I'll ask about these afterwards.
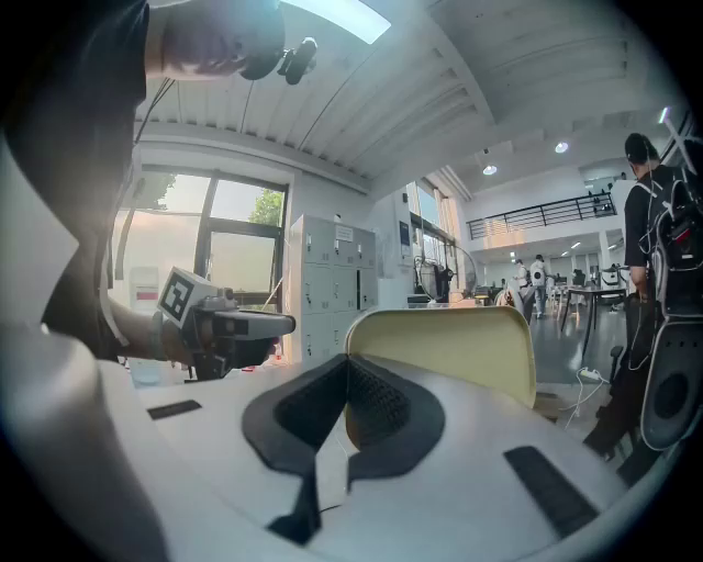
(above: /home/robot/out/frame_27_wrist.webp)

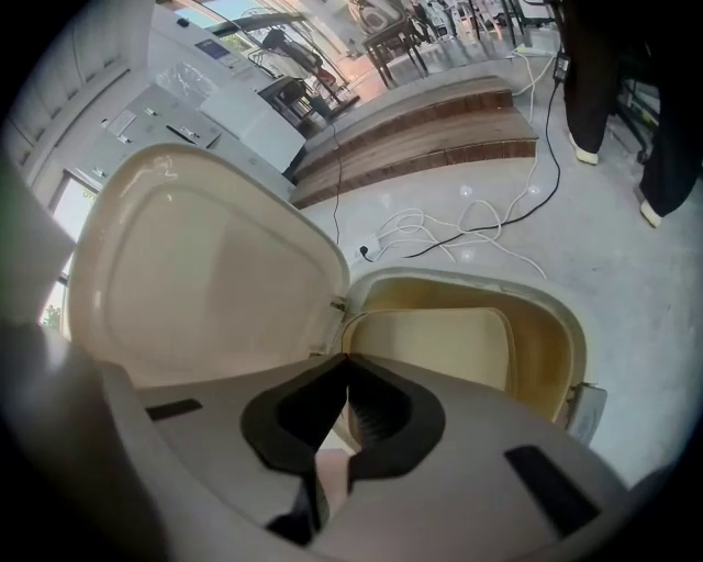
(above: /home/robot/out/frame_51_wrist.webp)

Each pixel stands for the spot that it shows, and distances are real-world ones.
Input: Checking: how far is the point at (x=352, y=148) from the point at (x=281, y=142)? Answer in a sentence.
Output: The direct distance between the point at (x=352, y=148) and the point at (x=281, y=142) works out to 2.7 feet.
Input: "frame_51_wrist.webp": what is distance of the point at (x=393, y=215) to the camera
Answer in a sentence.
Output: The camera sees the point at (x=393, y=215) at a depth of 2.4 feet.
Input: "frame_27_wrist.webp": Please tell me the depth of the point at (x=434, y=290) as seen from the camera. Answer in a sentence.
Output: The point at (x=434, y=290) appears at a camera distance of 10.8 feet.
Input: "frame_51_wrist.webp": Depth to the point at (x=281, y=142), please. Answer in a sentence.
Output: The estimated depth of the point at (x=281, y=142) from the camera is 4.3 feet.
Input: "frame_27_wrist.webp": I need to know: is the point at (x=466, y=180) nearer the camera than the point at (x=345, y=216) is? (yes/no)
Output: No.
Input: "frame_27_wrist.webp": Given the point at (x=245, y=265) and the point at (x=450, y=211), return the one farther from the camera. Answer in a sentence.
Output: Comparing how far the point at (x=245, y=265) and the point at (x=450, y=211) are from the camera, the farther is the point at (x=450, y=211).
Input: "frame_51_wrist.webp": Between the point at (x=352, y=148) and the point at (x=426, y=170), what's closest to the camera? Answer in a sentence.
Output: Of the point at (x=426, y=170) and the point at (x=352, y=148), the one nearer the lens is the point at (x=426, y=170).
